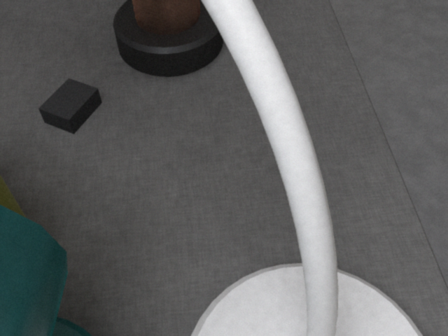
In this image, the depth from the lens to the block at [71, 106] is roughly 43 cm.
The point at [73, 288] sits 34 cm from the camera.
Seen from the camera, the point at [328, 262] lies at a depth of 19 cm.
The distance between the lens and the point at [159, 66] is 46 cm.
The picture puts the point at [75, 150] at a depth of 42 cm.
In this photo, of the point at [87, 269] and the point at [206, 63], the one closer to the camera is the point at [87, 269].
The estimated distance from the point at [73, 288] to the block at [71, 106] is 16 cm.
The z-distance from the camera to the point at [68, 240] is 37 cm.
